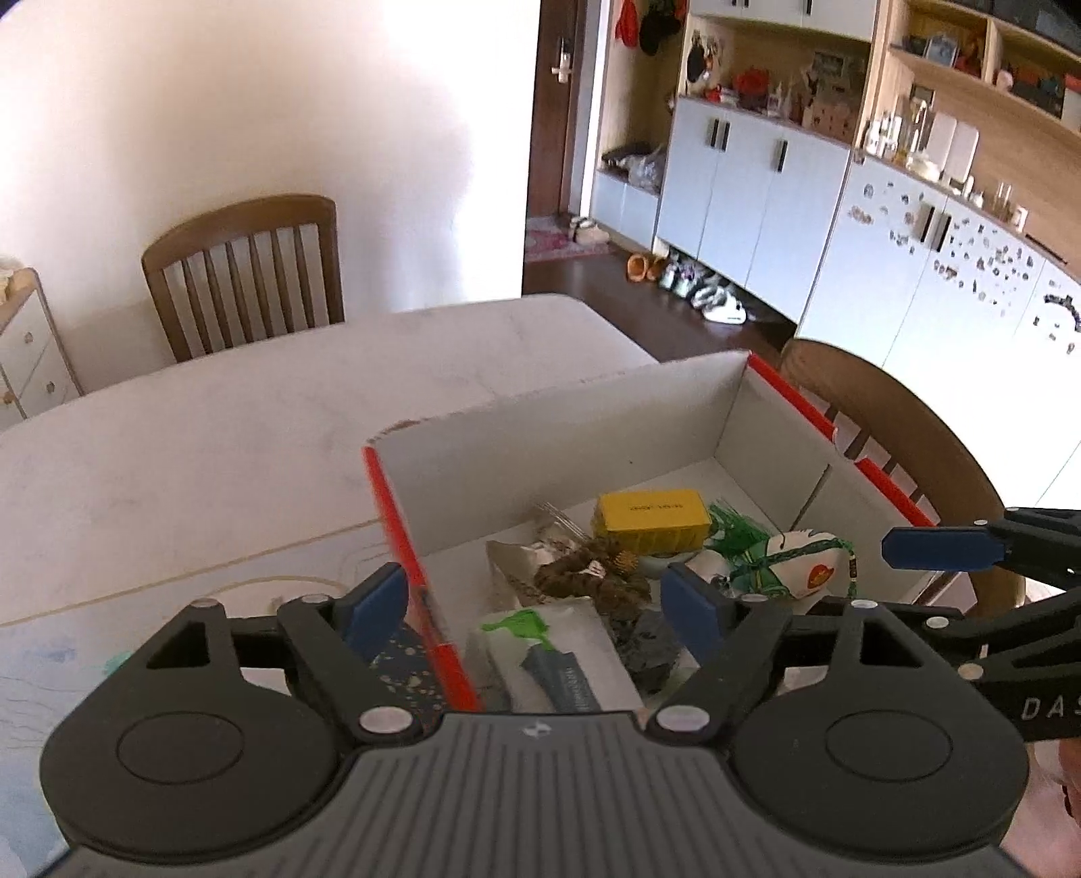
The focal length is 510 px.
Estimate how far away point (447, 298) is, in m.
1.344
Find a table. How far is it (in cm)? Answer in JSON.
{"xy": [259, 450], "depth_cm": 39.2}
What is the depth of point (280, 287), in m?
1.019
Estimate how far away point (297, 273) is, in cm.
102.0
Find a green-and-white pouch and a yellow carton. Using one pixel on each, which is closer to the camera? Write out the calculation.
Green-and-white pouch: pixel (798, 564), depth ≈ 26.7 cm
Yellow carton: pixel (652, 517), depth ≈ 30.6 cm
Comparison: 26.7 < 30.6
Closer to the camera: green-and-white pouch
